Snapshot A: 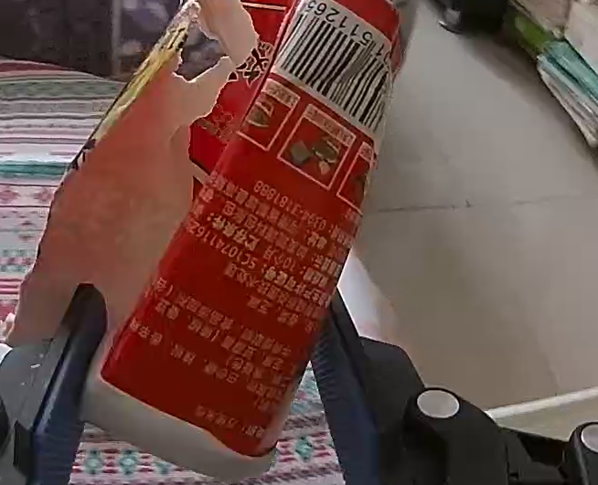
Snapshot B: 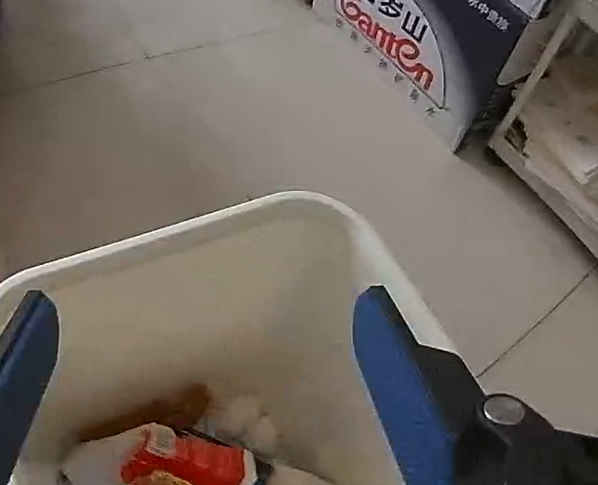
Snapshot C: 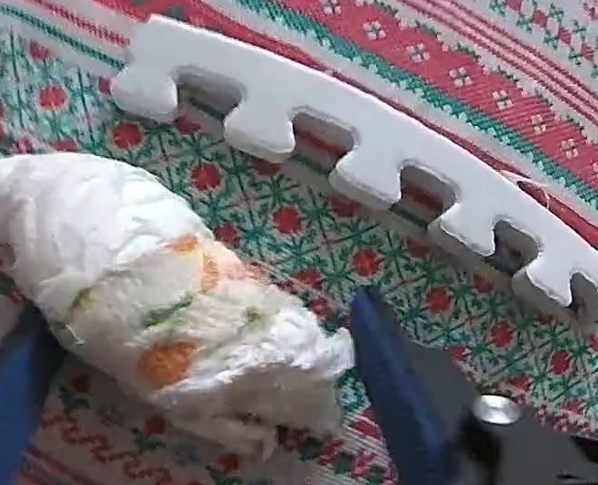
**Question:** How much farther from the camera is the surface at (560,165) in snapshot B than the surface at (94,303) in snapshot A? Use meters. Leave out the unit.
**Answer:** 0.625

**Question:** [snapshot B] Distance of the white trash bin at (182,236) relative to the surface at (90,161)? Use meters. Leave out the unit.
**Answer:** 0.397

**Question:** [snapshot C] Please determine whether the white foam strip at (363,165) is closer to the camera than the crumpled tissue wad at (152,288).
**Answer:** No.

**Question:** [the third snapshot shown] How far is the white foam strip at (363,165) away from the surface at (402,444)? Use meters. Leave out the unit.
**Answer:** 0.064

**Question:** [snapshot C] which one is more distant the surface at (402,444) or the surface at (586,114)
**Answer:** surface at (586,114)

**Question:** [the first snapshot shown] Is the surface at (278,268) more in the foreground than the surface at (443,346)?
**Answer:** Yes.

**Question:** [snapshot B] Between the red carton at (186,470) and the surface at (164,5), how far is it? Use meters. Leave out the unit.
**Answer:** 0.734

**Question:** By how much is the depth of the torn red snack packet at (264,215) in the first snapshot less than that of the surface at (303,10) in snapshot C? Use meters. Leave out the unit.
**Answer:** 0.061

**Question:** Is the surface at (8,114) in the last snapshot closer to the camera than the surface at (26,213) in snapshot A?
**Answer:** Yes.

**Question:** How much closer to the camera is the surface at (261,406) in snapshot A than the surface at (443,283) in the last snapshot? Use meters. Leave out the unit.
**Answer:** 0.051

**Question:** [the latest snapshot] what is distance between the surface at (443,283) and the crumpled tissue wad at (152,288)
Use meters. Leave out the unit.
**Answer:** 0.079

